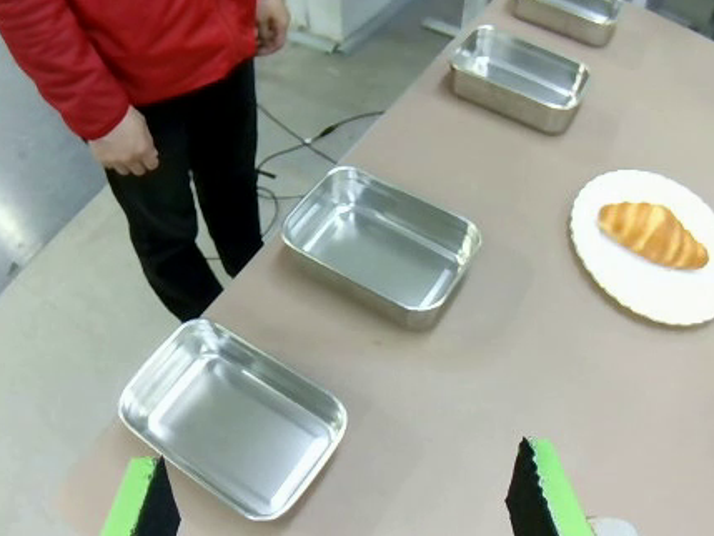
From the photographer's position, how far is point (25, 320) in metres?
1.656

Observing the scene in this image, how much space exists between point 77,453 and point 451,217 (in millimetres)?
1278

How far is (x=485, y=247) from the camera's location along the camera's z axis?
0.667 meters

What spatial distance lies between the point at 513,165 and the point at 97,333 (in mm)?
1341

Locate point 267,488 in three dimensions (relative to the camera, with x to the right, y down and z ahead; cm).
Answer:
(-7.7, 19.4, 50.5)

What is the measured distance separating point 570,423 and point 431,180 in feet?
1.076

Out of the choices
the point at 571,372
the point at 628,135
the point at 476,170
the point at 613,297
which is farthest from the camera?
the point at 628,135

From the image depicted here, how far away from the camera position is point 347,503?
1.651 feet

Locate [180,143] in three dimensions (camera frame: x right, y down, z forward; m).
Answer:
(-0.305, -0.220, 1.013)

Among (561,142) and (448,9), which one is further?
(448,9)

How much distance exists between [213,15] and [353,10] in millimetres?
1657

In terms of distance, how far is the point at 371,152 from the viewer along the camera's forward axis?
2.456 ft

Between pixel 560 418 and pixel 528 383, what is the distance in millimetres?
47

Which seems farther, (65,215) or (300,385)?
(65,215)

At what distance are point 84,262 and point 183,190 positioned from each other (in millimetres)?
871

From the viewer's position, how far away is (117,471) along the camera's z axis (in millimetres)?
512

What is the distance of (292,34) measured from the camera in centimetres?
242.4

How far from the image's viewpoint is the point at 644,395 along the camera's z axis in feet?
1.849

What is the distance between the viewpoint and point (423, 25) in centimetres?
247.2

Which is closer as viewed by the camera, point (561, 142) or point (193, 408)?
point (193, 408)

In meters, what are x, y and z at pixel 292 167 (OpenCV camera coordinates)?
(-0.212, -0.336, 1.986)

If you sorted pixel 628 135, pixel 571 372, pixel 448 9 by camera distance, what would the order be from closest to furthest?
1. pixel 571 372
2. pixel 628 135
3. pixel 448 9

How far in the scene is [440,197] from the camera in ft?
2.324
